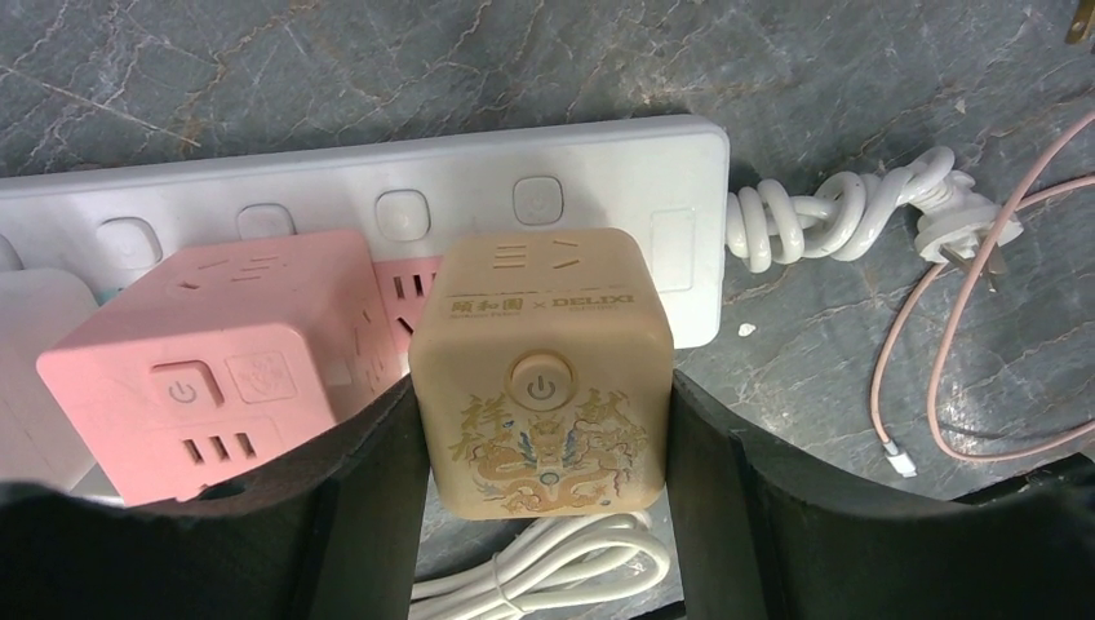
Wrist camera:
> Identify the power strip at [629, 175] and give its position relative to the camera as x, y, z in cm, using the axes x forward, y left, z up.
(17.2, -2.2, 4.2)
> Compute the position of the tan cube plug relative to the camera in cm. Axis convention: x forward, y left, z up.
(11.6, 0.3, -0.6)
